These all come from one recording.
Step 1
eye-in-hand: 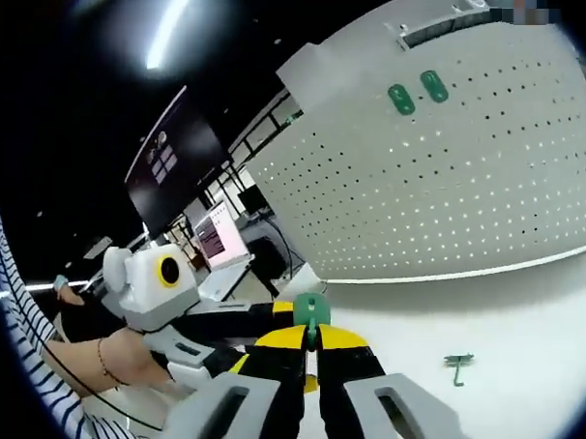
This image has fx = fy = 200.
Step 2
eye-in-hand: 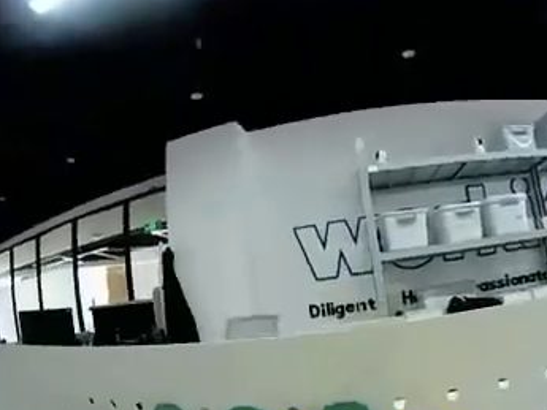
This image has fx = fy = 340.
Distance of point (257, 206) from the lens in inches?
109.0 inches or so.

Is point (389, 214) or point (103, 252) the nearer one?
Point (389, 214) is nearer.

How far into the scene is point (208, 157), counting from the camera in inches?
Its depth is about 114.3 inches.

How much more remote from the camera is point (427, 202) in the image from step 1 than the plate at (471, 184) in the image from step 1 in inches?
About 2.4 inches.

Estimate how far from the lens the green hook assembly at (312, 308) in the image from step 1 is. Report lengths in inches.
Around 5.0 inches.

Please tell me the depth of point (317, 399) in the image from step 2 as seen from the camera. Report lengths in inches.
The depth is 5.4 inches.

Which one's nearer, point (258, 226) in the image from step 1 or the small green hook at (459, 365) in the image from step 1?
The small green hook at (459, 365) in the image from step 1.

